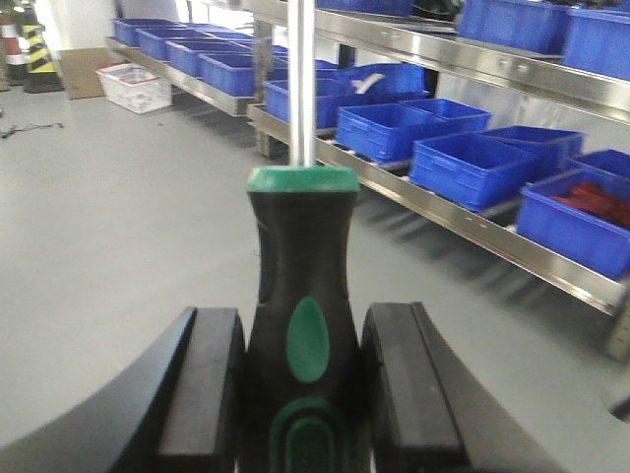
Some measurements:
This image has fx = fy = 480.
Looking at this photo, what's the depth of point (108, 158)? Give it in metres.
Approx. 2.85m

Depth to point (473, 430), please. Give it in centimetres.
Approx. 7cm

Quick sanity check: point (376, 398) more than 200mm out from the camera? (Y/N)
N

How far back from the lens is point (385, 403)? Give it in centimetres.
Approx. 8cm

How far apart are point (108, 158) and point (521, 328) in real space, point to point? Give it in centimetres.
Approx. 232cm

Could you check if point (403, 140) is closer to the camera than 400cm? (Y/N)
Y

